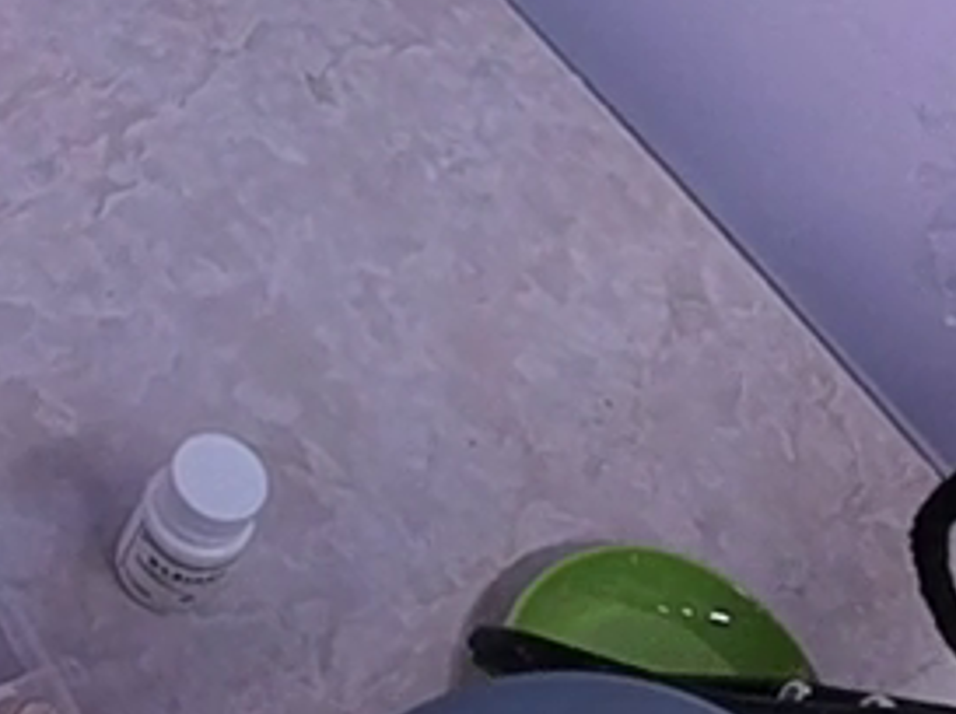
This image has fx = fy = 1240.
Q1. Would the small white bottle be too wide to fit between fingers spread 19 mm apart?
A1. yes

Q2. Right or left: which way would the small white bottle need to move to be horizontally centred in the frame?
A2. right

